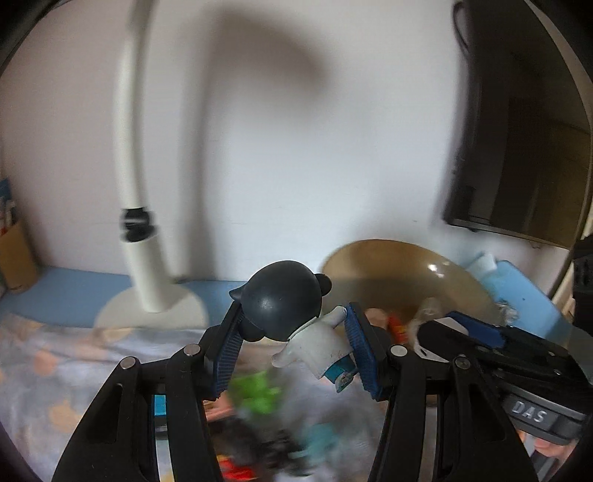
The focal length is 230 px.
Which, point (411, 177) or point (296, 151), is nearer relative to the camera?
point (296, 151)

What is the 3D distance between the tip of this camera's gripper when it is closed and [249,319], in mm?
36

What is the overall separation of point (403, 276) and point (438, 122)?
0.26 meters

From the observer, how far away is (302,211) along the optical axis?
1.008ft

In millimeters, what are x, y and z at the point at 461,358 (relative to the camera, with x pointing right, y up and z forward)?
(63, -42, 61)

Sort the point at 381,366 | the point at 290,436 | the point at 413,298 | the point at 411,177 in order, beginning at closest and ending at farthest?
the point at 381,366 → the point at 290,436 → the point at 411,177 → the point at 413,298

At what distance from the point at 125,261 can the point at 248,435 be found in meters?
0.32

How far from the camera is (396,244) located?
13.83 inches

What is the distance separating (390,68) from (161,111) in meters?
0.30

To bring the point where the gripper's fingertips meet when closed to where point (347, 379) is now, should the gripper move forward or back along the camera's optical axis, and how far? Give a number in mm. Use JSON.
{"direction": "back", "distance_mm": 47}

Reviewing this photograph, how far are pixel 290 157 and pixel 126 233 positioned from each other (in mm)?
213

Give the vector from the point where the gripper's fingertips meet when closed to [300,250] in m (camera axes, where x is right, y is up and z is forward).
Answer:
(0.010, 0.030, 0.207)

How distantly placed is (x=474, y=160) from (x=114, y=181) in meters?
0.46

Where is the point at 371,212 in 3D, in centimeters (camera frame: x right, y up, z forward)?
(11.5, 5.3, 32.3)

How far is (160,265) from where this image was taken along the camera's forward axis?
227mm

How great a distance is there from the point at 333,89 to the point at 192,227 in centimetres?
26.0

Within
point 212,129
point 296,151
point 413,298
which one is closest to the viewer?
point 212,129

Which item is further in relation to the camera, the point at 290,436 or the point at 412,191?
the point at 412,191

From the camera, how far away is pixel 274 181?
0.28 meters

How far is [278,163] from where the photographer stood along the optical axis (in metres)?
0.27

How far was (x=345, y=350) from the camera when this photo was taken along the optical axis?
0.291 ft

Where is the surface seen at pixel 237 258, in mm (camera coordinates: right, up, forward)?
(-84, -16, 328)

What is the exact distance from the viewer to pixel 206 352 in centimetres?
7.3

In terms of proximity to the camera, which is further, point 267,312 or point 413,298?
point 413,298

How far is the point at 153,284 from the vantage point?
0.741 feet

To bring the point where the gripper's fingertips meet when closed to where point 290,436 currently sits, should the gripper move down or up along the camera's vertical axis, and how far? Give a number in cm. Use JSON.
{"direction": "down", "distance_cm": 13.5}

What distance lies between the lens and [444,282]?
321 millimetres
